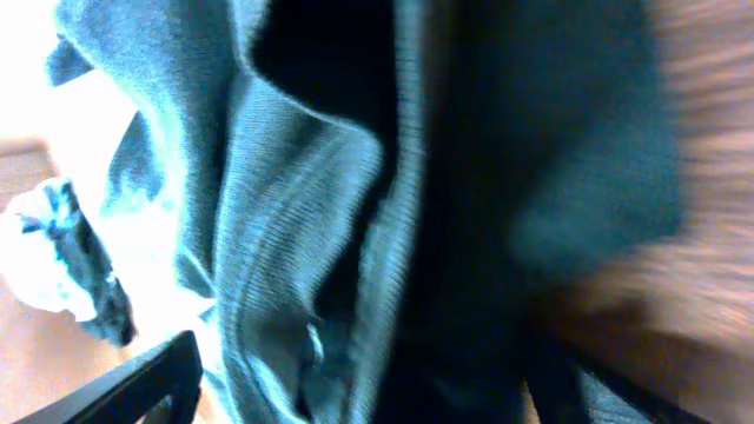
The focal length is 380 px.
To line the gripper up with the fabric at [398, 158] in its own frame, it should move 0.006 metres right and 0.046 metres up.
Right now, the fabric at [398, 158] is 0.048 metres from the gripper tips.
